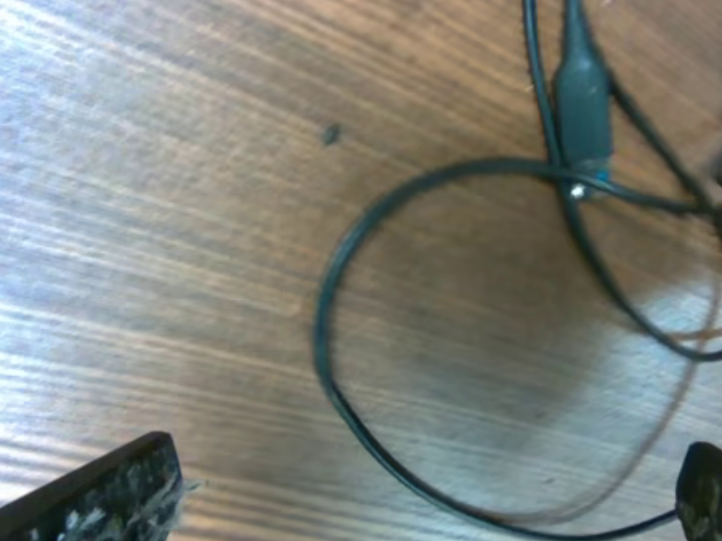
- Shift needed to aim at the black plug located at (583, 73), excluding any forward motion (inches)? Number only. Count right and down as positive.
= [1.7, -2.4]
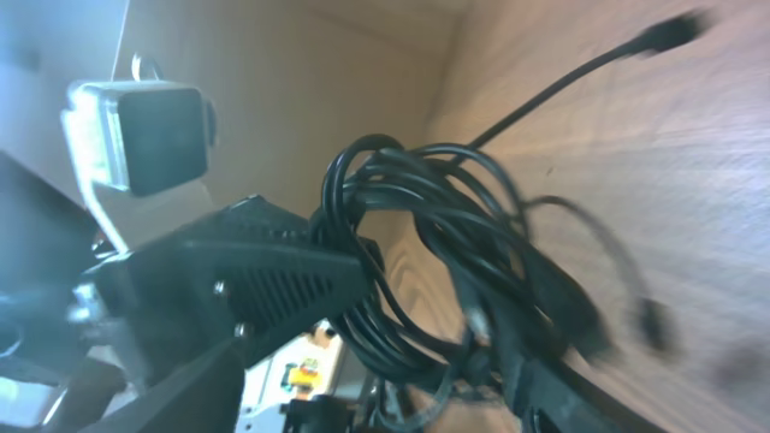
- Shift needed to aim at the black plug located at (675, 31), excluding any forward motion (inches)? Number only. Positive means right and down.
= [7.8, -3.0]
